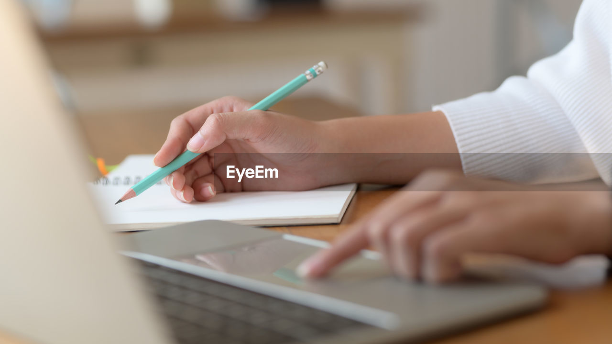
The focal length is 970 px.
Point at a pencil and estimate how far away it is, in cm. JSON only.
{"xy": [192, 155], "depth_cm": 69.3}
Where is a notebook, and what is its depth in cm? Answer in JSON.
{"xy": [213, 208], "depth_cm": 66.2}
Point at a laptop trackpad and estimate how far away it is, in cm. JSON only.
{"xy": [278, 262], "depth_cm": 51.1}
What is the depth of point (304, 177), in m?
0.711
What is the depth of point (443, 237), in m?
0.467
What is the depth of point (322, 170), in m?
0.714
